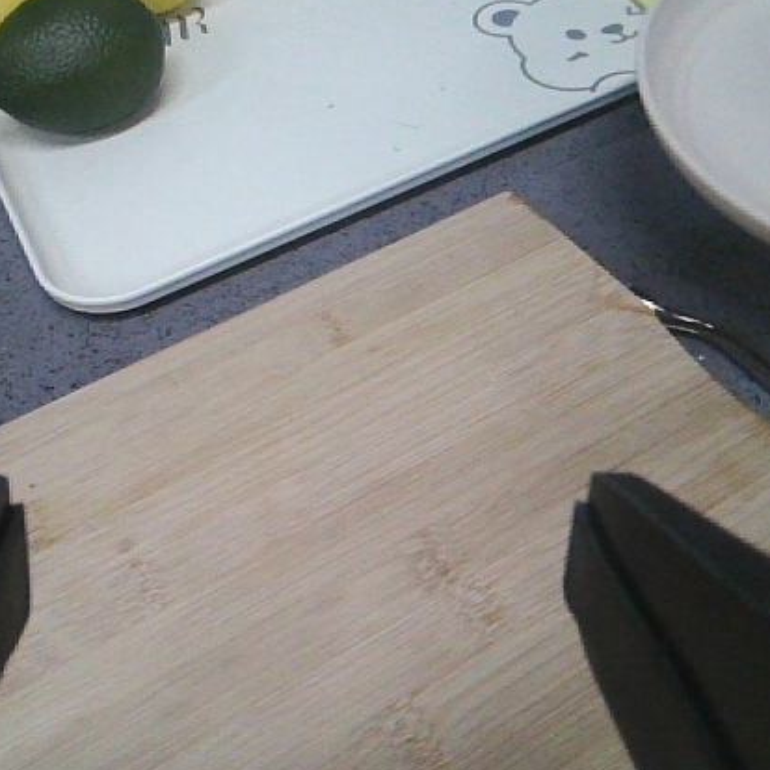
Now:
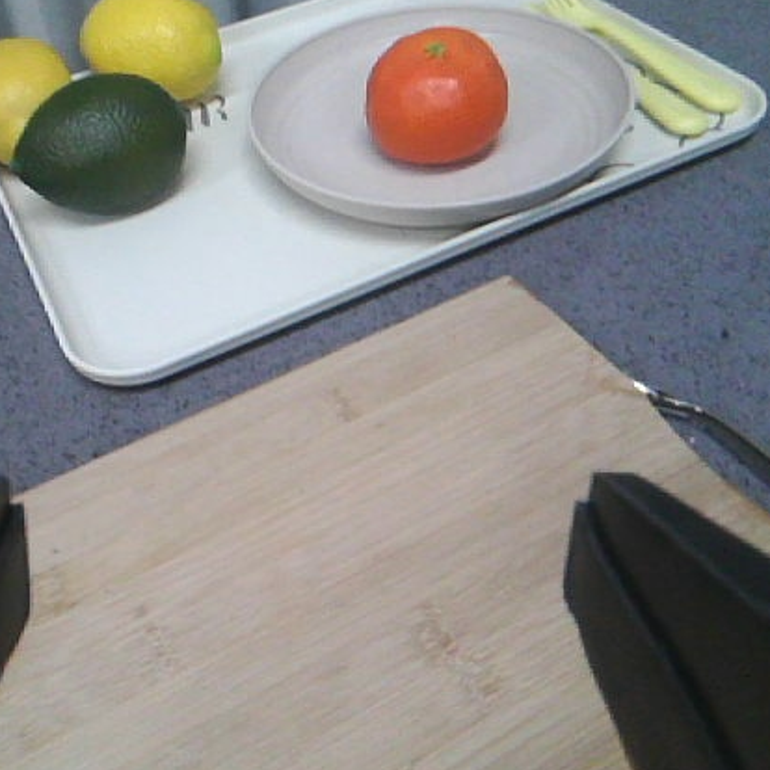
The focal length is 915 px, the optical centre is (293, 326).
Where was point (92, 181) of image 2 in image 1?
[63, 98]
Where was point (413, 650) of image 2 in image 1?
[412, 579]
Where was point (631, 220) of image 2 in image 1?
[636, 131]
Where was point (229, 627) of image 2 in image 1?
[218, 560]
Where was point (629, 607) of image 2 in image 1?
on the gripper
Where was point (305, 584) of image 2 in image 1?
[298, 515]
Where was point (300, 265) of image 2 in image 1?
[287, 184]
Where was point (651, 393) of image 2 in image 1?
[660, 310]
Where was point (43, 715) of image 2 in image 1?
[24, 654]
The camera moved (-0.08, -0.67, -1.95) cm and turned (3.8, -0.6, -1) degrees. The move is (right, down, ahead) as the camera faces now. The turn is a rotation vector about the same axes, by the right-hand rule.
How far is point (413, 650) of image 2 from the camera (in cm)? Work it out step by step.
In image 1: (412, 579)
Lens distortion: small
With the camera's turn undone = (412, 579) rotated by (-3.8, 0.6, 1) degrees = (419, 648)
Disparity in x = 419 - 413 = 6 px, too small to triangulate
Depth ≈ 27.5 cm
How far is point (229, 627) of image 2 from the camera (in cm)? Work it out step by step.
In image 1: (218, 560)
Lens distortion: small
With the camera's turn undone = (218, 560) rotated by (-3.8, 0.6, 1) degrees = (222, 624)
Disparity in x = 222 - 229 = -7 px, too small to triangulate
Depth ≈ 28.6 cm
